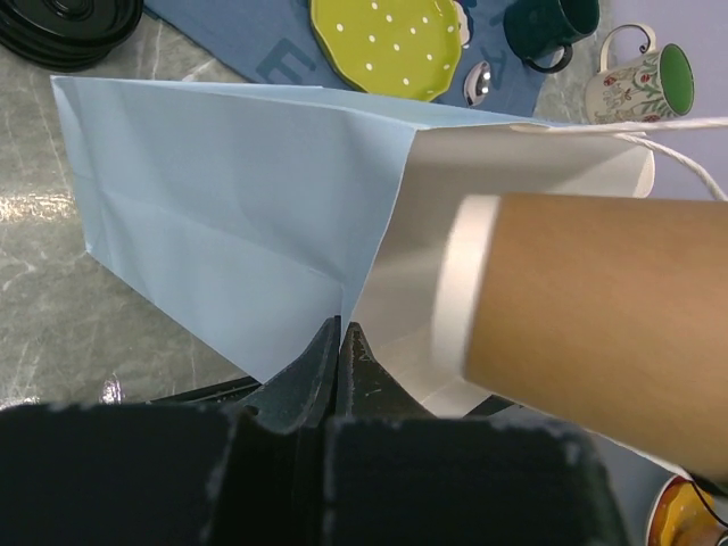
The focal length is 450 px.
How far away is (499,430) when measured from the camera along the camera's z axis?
33mm

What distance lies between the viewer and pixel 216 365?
15.34 inches

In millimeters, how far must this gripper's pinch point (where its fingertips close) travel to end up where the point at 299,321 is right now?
28

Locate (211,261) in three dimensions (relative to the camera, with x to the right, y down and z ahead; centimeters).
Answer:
(-7.1, -0.7, 20.8)

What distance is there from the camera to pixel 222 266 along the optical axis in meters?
0.203

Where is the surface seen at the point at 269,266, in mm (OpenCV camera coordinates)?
(-37, -4, 177)

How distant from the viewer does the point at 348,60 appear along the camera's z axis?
45.6cm

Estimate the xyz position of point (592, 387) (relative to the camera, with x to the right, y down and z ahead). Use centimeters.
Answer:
(5.9, 2.9, 11.4)

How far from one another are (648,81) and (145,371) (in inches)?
28.32

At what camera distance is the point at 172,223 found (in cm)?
22.6

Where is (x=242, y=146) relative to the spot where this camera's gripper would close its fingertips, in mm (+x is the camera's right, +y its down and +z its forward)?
(-39, -67, 19)

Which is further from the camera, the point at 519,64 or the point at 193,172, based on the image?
the point at 519,64

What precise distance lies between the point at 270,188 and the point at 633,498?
2.709 ft

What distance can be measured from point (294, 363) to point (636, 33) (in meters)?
0.919

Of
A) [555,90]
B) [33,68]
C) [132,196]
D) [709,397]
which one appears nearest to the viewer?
[709,397]

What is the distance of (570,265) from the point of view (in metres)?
0.114

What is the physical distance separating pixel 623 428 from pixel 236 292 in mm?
154

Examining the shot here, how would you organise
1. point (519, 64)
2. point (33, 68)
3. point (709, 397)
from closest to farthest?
1. point (709, 397)
2. point (33, 68)
3. point (519, 64)

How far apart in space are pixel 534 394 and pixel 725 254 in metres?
0.058

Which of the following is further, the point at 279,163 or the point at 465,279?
the point at 279,163

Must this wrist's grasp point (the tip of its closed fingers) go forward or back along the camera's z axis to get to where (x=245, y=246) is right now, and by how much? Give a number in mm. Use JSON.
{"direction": "forward", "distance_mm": 35}

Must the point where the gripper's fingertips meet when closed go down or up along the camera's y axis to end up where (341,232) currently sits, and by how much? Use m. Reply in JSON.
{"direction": "up", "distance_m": 0.032}

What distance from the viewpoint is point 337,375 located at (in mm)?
96

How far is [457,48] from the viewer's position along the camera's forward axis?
520 mm

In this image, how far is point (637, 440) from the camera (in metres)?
0.117

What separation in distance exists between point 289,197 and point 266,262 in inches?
1.28
